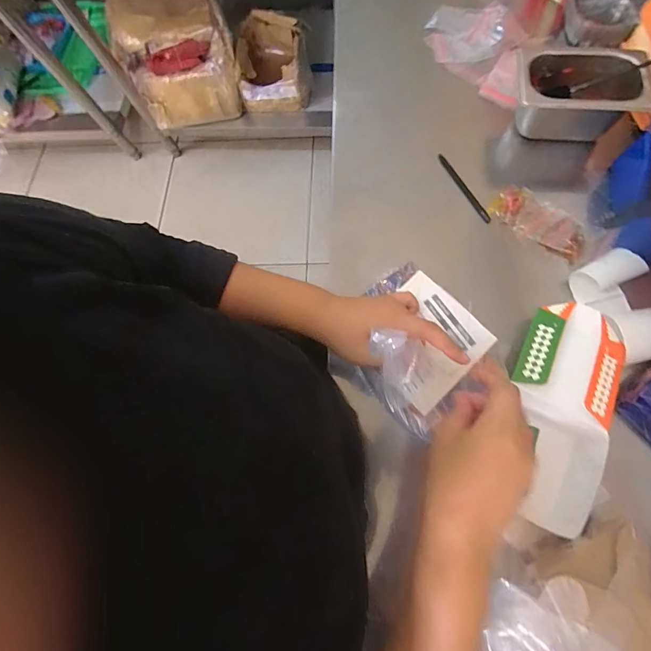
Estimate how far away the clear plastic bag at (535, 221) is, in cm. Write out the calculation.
Edges: (492, 197), (583, 250)
Actual size ≈ 14.8 cm
Size in pixels = √((583 − 492)² + (250 − 197)²) = 105 px
Focal length ≈ 400 px
Distance from the camera = focal length × actual size / size in pixels = 400 × 14.8 / 105 = 56.4 cm
